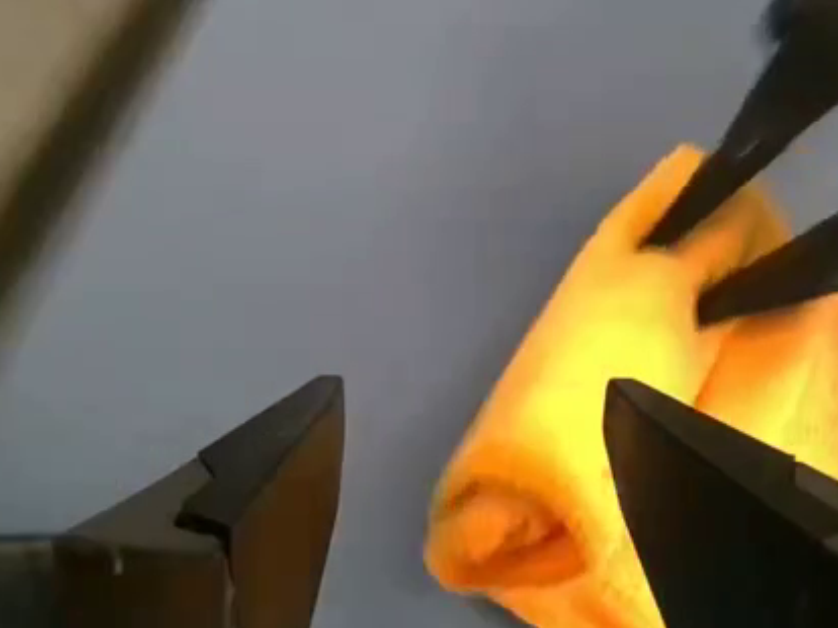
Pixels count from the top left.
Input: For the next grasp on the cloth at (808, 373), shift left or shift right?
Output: right
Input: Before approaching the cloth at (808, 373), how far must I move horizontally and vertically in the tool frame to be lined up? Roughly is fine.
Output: right by 12 cm, down by 4 cm
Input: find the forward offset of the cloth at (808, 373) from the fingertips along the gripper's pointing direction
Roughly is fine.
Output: ~10 cm
